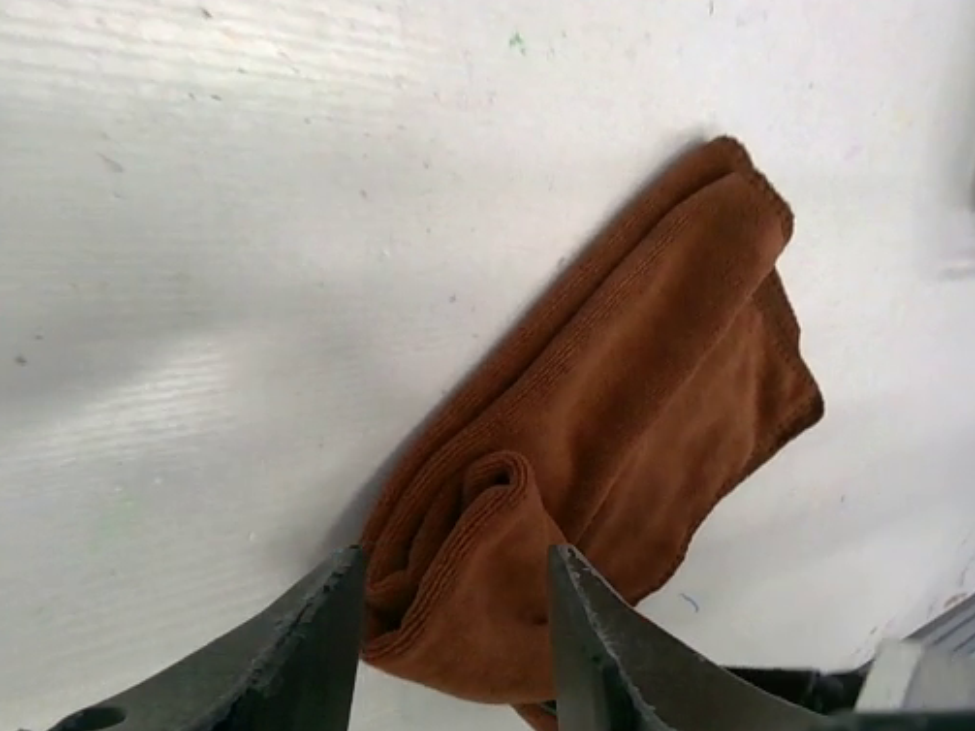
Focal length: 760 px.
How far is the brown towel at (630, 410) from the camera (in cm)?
27.4
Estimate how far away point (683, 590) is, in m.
0.377
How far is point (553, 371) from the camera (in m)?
0.253
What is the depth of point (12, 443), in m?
0.175
